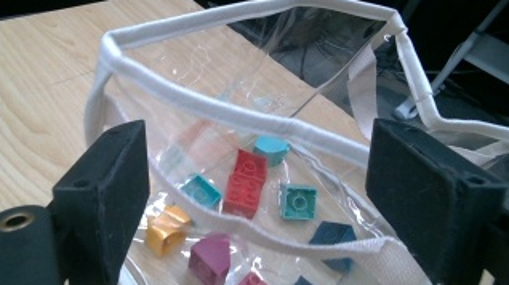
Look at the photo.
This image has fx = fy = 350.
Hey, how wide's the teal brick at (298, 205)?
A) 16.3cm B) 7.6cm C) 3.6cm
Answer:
C
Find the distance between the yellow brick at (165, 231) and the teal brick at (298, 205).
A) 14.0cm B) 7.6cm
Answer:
A
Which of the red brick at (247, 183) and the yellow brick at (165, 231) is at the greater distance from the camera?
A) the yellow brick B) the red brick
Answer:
B
